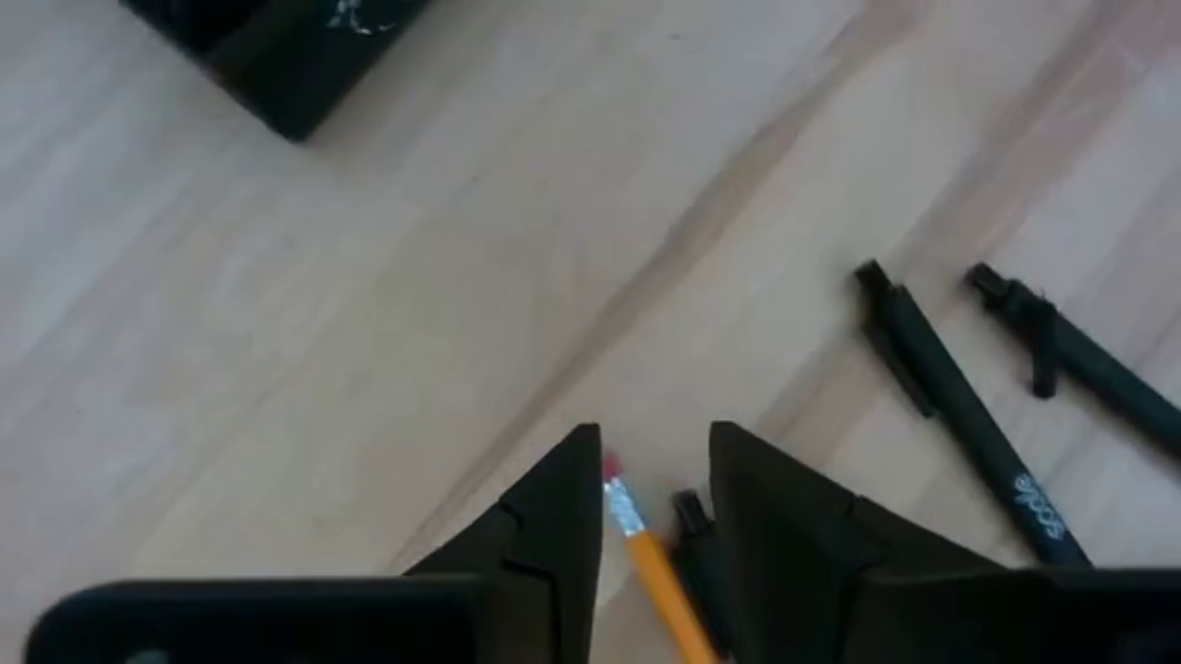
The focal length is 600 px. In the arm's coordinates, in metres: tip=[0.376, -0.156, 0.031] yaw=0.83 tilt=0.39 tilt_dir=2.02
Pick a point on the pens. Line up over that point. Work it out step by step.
Pens: pixel (960, 415)
Where the gripper would land: (617, 419)
Offset right in the picture ≈ 0.086 m
Offset up in the picture ≈ 0.000 m
Picture right, in the arm's axes = (cos(yaw), sin(yaw)) = (cos(0.83), sin(0.83)) = (0.675, 0.738)
Picture up, in the arm's axes = (-sin(yaw), cos(yaw)) = (-0.738, 0.675)
Move = offset right × picture right + offset up × picture up = 0.086 × (0.675, 0.738) + 0.000 × (-0.738, 0.675) = (0.058, 0.063) m
Target = tip + move = (0.376, -0.156) + (0.058, 0.063) = (0.434, -0.093) m
Length of the move = √(0.058² + 0.063²) = 0.086 m
Lined up before the move (within 0.02 m)? 0.086 ≥ 0.02, so no
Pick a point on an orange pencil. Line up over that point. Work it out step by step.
Orange pencil: pixel (644, 565)
Where the gripper would land: (617, 419)
Offset right in the picture ≈ 0.006 m
Offset up in the picture ≈ -0.035 m
Picture right, in the arm's axes = (cos(yaw), sin(yaw)) = (cos(0.83), sin(0.83)) = (0.675, 0.738)
Picture up, in the arm's axes = (-sin(yaw), cos(yaw)) = (-0.738, 0.675)
Move = offset right × picture right + offset up × picture up = 0.006 × (0.675, 0.738) + (-0.035) × (-0.738, 0.675) = (0.030, -0.019) m
Target = tip + move = (0.376, -0.156) + (0.030, -0.019) = (0.406, -0.175) m
Length of the move = √(0.030² + (-0.019)²) = 0.036 m
Lined up before the move (within 0.02 m)? 0.036 ≥ 0.02, so no
